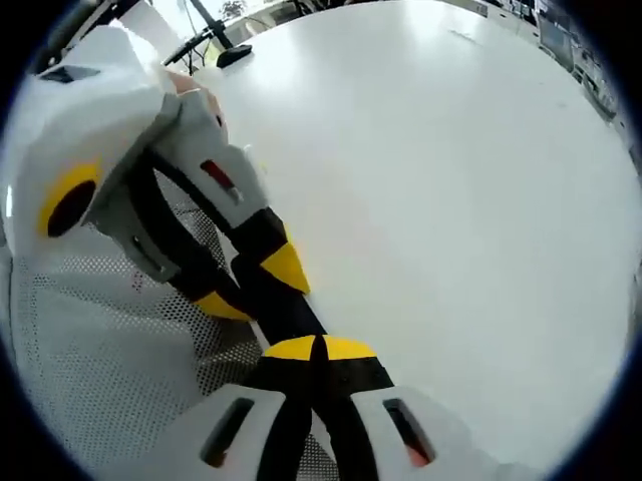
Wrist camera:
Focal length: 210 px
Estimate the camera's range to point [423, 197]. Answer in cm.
14.1 centimetres.
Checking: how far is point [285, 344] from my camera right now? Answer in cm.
9.2 centimetres.
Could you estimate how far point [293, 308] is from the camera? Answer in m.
0.129 metres.
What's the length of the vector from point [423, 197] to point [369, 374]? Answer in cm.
12.6 centimetres.
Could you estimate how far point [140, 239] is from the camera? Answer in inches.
3.0 inches.
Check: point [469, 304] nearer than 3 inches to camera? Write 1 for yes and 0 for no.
0
